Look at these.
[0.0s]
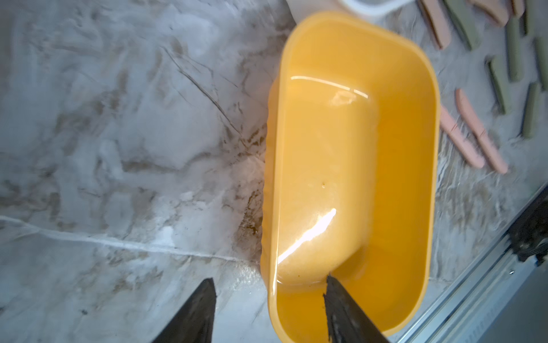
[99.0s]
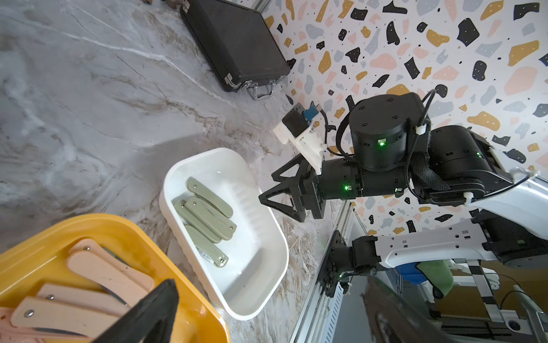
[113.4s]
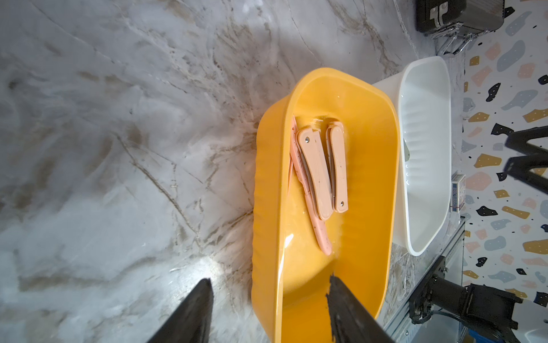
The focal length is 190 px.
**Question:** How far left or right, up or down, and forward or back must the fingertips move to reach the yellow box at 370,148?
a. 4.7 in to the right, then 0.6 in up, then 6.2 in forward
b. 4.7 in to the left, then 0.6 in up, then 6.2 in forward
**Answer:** a. 4.7 in to the right, then 0.6 in up, then 6.2 in forward

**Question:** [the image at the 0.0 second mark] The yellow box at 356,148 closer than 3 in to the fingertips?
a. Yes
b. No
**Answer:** b. No

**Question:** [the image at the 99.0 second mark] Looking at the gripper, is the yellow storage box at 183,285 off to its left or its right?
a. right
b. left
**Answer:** b. left

